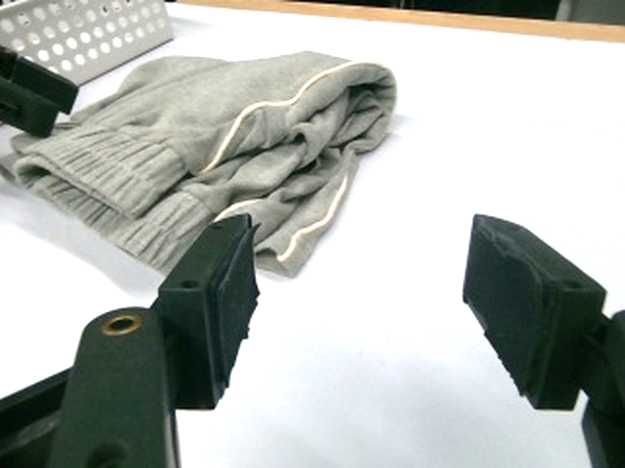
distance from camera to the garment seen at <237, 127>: 9.5 inches.
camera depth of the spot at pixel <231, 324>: 3.3 inches.
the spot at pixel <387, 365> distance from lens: 6.8 inches.
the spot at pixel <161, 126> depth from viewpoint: 10.3 inches.
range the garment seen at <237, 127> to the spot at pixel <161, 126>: 2.1 inches.
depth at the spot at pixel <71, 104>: 12.2 inches.
